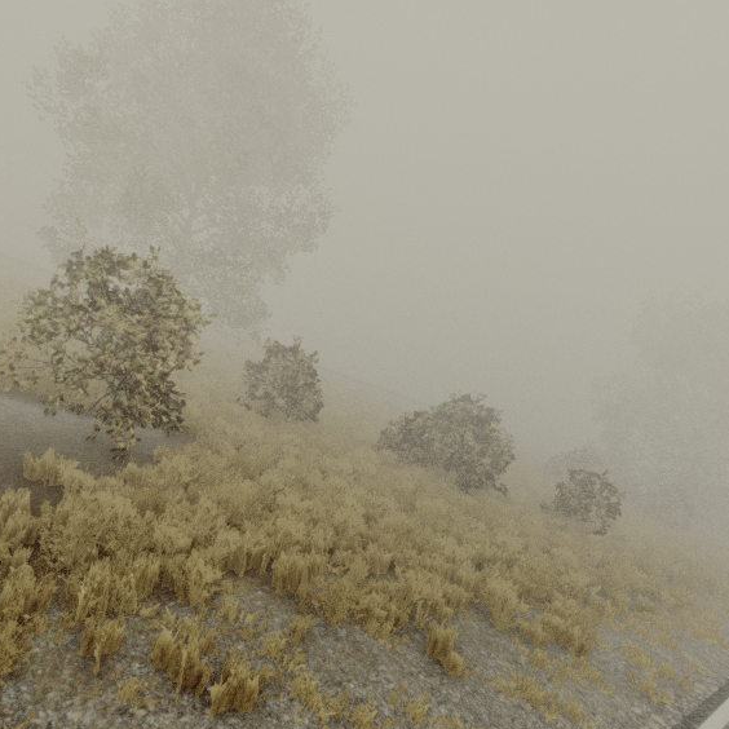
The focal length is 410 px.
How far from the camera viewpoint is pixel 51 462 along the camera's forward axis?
5.68 metres

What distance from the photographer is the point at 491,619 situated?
6468 mm

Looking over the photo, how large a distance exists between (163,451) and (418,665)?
19.7 feet

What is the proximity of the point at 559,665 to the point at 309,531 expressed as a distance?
4.13 metres

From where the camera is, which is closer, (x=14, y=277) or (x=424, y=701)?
(x=424, y=701)

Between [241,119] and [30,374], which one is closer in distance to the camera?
[30,374]

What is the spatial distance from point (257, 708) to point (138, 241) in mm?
27332

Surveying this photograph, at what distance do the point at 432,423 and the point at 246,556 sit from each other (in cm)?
1271

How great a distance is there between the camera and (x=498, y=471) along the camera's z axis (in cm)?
1587

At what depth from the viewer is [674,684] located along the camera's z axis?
22.5 ft

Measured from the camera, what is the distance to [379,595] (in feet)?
17.9

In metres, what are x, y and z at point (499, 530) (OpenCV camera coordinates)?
(3.38, 4.23, 10.43)

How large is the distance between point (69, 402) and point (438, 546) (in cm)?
757

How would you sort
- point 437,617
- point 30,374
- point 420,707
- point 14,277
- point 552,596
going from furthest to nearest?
point 14,277
point 30,374
point 552,596
point 437,617
point 420,707

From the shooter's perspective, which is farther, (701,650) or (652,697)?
(701,650)

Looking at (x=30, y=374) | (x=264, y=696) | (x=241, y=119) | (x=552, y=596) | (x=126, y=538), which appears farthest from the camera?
(x=241, y=119)

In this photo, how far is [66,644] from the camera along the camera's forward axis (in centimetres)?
326

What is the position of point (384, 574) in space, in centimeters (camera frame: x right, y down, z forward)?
(32, 358, 687)

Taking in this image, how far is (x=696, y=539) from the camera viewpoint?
2614 centimetres

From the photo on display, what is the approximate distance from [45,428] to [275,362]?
7.75 m

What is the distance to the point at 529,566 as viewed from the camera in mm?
8226

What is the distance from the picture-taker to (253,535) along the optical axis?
5.74m

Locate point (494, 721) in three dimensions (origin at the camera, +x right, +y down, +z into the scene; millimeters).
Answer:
(1392, 3869, 4368)
